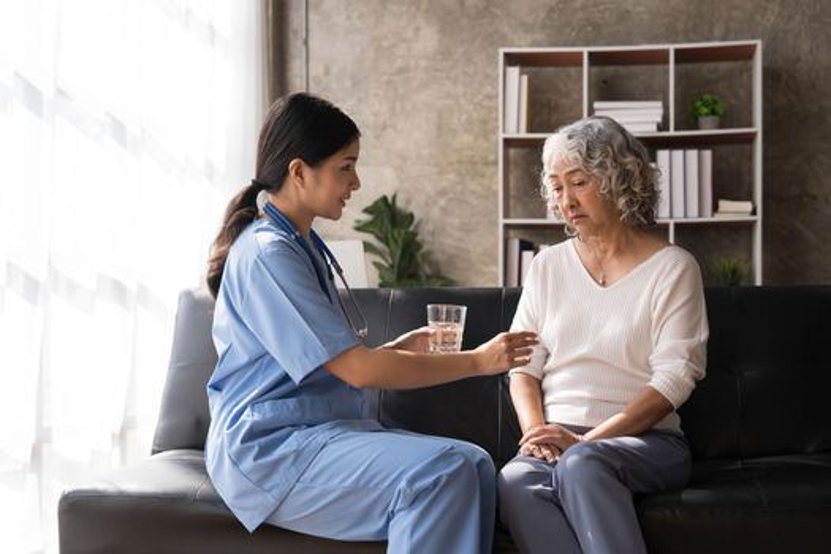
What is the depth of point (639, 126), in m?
4.789
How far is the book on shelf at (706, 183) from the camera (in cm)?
474.6
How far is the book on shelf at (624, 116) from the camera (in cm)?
480.1
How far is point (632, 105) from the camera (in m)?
4.805
